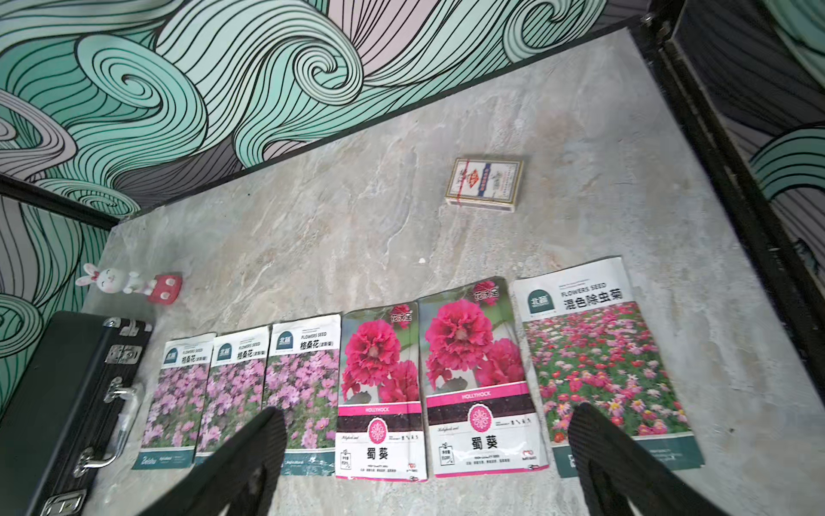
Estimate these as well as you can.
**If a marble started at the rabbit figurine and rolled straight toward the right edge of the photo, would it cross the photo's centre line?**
yes

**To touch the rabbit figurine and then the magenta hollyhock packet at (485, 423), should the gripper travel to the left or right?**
right

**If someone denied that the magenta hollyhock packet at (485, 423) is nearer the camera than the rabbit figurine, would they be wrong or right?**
wrong

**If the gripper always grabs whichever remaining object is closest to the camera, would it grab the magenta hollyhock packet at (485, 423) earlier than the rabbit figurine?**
yes

